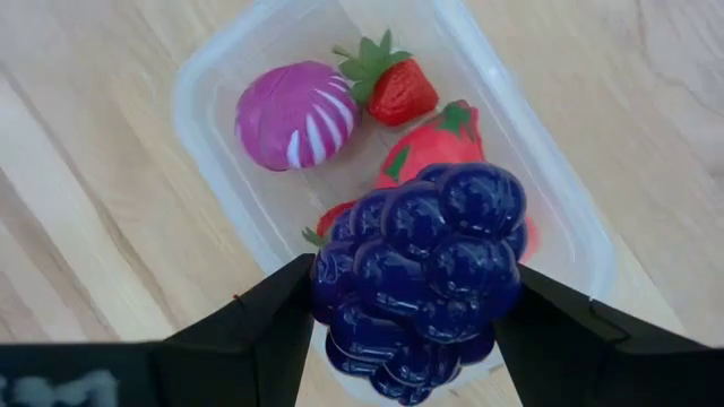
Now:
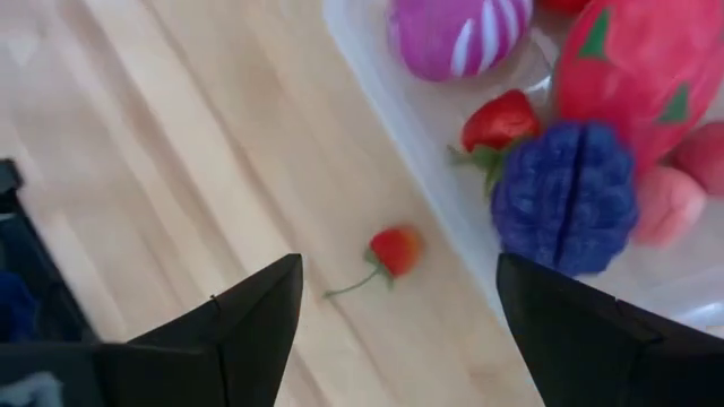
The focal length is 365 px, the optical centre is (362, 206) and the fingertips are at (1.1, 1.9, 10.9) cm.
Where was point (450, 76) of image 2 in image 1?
[289, 167]
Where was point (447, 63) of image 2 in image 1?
[284, 158]
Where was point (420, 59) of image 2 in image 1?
[261, 153]
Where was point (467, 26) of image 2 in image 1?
[296, 132]
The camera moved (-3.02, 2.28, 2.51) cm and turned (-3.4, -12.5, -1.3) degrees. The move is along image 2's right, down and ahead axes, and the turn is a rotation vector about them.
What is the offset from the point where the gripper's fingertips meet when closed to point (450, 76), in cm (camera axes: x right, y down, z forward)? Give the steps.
Same point in image 1: (289, 167)
Lens distortion: small
With the camera's turn undone = (289, 167) rotated by (3.4, 12.5, 1.3) degrees = (370, 145)
Parallax in x = 370 - 450 = -80 px
Pixels from centre = 370 - 362 = 8 px
Depth = (focal length * move right - pixels from centre * move ahead) / parallax = (365 * (-3.02) - 8 * 2.51) / (-80) = (-1102.3 - 20.08) / (-80) = -1122.38 / (-80) = 14.0 cm
Right of the camera = (x - centre x) * depth / focal length = (450 - 362) * 14.0 / 365 = 3.4 cm
Down from the camera = (y - centre y) * depth / focal length = (76 - 206) * 14.0 / 365 = -5.0 cm
From the fingertips = (right, down, depth) - fingertips = (3.4, -5.0, 14.0) - (1.1, 1.9, 10.9) = (2.3, -6.9, 3.1) cm
Between the fingers? no
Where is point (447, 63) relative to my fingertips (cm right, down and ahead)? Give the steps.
Same point in image 1: (284, 158)
Lens distortion: small
With the camera's turn undone = (284, 158) rotated by (3.4, 12.5, 1.3) degrees = (366, 136)
Parallax in x = 366 - 447 = -81 px
Pixels from centre = 366 - 362 = 4 px
Depth = (focal length * move right - pixels from centre * move ahead) / parallax = (365 * (-3.02) - 4 * 2.51) / (-81) = (-1102.3 - 10.04) / (-81) = -1112.34 / (-81) = 13.7 cm
Right of the camera = (x - centre x) * depth / focal length = (447 - 362) * 13.7 / 365 = 3.2 cm
Down from the camera = (y - centre y) * depth / focal length = (63 - 206) * 13.7 / 365 = -5.4 cm
From the fingertips = (right, down, depth) - fingertips = (3.2, -5.4, 13.7) - (1.1, 1.9, 10.9) = (2.1, -7.3, 2.8) cm
Between the fingers? no
